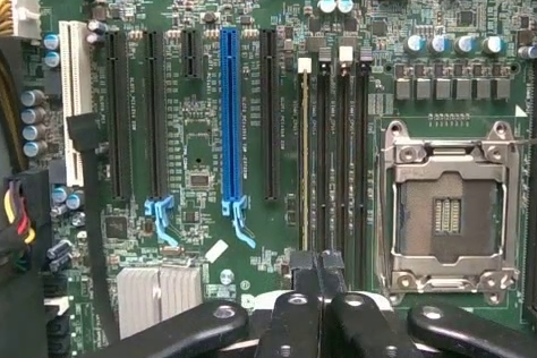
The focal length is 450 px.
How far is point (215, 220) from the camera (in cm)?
24.7
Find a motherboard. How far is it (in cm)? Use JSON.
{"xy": [329, 131], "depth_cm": 23.9}
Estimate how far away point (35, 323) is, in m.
0.22
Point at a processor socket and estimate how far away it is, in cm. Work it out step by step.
Position in the image: (452, 220)
Edge pixels: (447, 291), (448, 140)
Size in pixels = √((448 - 447)² + (291 - 140)²) = 151 px
True size ≈ 8.3 cm
Distance = focal length × true size / size in pixels = 450 × 8.3 / 151 = 24.7 cm
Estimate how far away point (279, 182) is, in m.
0.24
